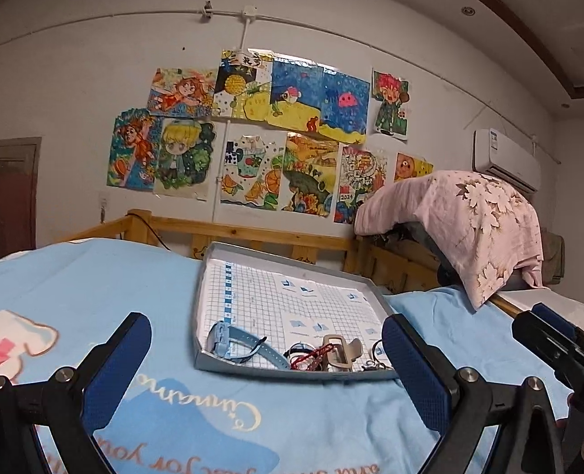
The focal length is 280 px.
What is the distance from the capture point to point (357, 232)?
1223 millimetres

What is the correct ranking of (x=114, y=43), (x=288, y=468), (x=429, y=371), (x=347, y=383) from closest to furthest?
(x=429, y=371)
(x=288, y=468)
(x=347, y=383)
(x=114, y=43)

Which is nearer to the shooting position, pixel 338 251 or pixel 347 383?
pixel 347 383

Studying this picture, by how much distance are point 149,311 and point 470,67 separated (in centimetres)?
216.4

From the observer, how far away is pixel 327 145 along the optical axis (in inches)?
49.43

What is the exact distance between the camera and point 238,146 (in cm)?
117.2

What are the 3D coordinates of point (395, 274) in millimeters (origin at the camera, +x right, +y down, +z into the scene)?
(426, 154, 1080)

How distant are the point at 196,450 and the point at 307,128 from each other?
1256mm

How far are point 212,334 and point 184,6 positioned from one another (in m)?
1.51

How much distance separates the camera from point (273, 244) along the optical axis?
4.094ft

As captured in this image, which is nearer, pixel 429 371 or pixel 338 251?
pixel 429 371

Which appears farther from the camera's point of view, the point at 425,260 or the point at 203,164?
the point at 203,164

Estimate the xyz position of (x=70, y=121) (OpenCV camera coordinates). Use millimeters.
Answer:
(-1072, -580, 955)

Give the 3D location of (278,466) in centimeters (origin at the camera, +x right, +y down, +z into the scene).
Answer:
(-0.7, 21.3, 19.3)

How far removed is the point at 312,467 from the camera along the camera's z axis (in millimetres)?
194

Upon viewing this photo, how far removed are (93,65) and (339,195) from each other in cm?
142.5

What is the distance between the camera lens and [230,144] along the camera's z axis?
1163mm

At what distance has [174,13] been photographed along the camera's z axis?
962 millimetres

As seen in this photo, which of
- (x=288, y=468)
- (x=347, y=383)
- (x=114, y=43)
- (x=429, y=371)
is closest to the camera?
(x=429, y=371)

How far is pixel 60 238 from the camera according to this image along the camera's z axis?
3.460 feet

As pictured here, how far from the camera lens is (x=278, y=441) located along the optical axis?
0.740 feet

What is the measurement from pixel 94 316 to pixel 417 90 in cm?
168.4

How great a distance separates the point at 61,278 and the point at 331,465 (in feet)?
1.31
